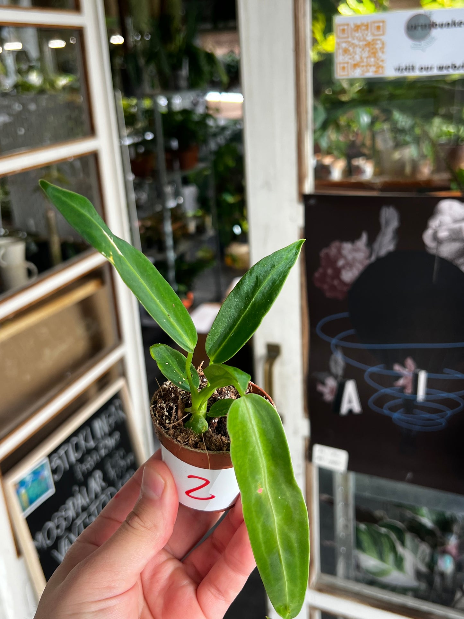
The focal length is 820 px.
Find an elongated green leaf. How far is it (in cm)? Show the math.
Pixel: (127, 265)
Endpoints: (43, 180), (195, 343)
Size in pixels = sqrt((195 - 43)^2 + (343 - 180)^2) = 223 px
True size ≈ 10.1 cm
Depth = focal length * true size / size in pixels = 820 * 10.1 / 223 = 37.1 cm
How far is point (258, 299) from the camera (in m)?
0.38
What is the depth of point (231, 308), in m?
0.39
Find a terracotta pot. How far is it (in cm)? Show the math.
Pixel: (201, 470)
Endpoints: (153, 398), (221, 510)
Size in pixels = sqrt((221 - 153)^2 + (510 - 398)^2) = 131 px
True size ≈ 6.5 cm
Depth = focal length * true size / size in pixels = 820 * 6.5 / 131 = 40.7 cm
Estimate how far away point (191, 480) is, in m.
0.41
